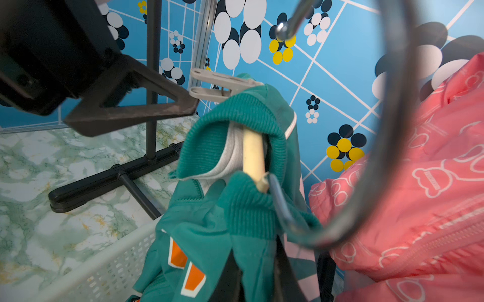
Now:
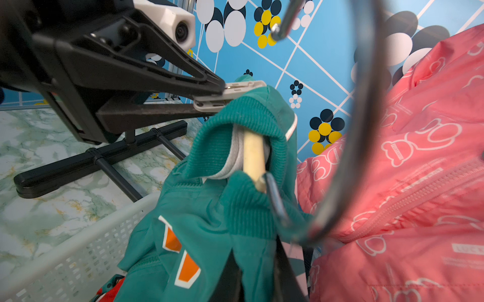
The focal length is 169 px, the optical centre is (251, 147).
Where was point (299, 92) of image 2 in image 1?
[315, 107]
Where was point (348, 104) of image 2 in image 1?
[370, 120]
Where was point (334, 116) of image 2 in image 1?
[354, 132]
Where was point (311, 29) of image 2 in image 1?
[328, 44]
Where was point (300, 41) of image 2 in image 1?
[317, 56]
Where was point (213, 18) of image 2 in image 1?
[230, 37]
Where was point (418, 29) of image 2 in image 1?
[448, 39]
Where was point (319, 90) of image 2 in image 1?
[337, 106]
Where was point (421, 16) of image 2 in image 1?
[451, 26]
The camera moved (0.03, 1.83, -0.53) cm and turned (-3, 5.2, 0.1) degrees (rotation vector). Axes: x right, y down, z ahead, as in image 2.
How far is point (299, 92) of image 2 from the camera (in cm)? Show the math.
Match in image 1: (315, 107)
Lens distortion: small
With the camera's turn undone = (315, 107) rotated by (3, -5.2, -0.1) degrees = (299, 99)
Disparity in y = 99 - 92 = 7 px, too small to triangulate
Estimated depth ≈ 48.5 cm
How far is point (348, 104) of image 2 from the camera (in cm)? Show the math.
Match in image 1: (370, 120)
Lens distortion: small
With the camera's turn undone = (370, 120) rotated by (3, -5.2, -0.1) degrees = (349, 112)
Disparity in y = 112 - 104 = 8 px, too small to triangulate
Estimated depth ≈ 42.1 cm
